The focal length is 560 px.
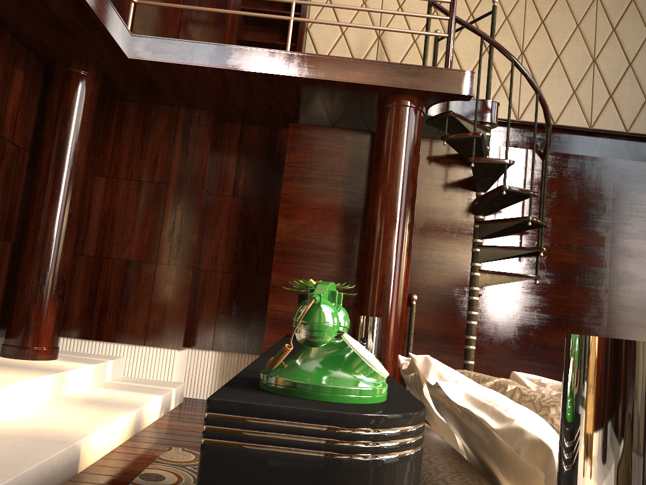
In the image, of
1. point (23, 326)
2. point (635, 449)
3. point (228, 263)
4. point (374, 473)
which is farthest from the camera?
point (228, 263)

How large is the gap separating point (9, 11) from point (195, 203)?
1693 mm

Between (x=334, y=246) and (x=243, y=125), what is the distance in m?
1.39

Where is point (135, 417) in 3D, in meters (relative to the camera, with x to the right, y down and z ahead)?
(-1.00, 0.93, 2.97)

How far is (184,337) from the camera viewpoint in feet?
13.6

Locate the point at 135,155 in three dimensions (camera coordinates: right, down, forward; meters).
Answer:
(-1.43, -0.66, 4.27)

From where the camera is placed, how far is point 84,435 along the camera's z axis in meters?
2.35

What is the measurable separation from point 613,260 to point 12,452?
12.2ft

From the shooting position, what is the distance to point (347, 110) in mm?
4020

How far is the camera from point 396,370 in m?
3.46

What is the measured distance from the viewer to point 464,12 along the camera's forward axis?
4.72 metres

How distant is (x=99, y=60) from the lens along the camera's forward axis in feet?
11.9

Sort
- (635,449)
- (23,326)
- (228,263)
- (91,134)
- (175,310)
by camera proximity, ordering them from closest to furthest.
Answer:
(635,449)
(23,326)
(91,134)
(175,310)
(228,263)

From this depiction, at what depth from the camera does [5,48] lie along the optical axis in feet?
10.9

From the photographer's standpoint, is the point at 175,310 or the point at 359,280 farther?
the point at 175,310

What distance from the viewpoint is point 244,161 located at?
14.8 ft

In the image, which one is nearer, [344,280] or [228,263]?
[344,280]

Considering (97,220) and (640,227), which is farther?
(97,220)

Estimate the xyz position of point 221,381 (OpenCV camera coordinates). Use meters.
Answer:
(-0.79, 1.08, 4.33)

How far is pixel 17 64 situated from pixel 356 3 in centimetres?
266

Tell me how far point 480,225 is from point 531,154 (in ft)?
2.14

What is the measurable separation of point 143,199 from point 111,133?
573 millimetres

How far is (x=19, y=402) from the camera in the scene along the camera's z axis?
2652 millimetres
